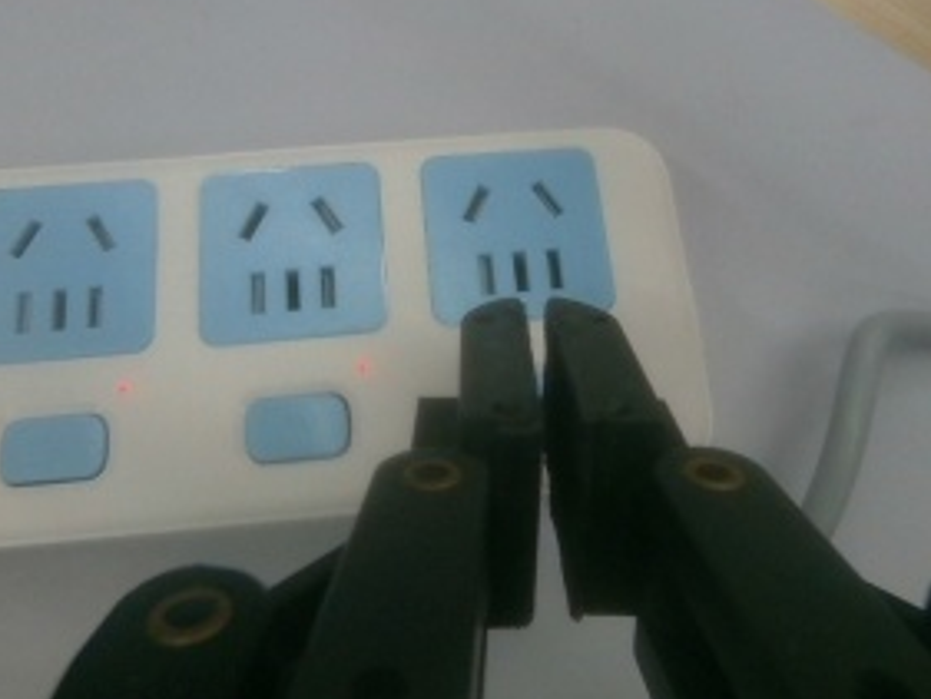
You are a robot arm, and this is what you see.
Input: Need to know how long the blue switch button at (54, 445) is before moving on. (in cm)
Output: 1.8 cm
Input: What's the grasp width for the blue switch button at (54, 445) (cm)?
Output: 1.1 cm
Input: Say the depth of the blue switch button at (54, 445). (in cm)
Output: 12.4 cm
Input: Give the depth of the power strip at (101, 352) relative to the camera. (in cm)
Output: 12.8 cm
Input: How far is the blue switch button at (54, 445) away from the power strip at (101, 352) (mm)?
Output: 17 mm
